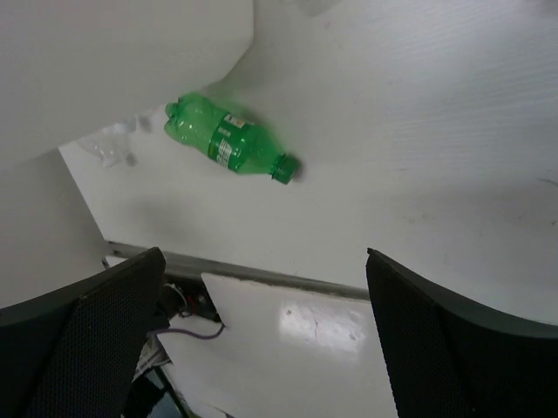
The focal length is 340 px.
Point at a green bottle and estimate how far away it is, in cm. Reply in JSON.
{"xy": [235, 143], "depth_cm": 36.8}
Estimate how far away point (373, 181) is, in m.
0.349
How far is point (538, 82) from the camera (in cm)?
23.9
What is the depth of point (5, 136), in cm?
19.5
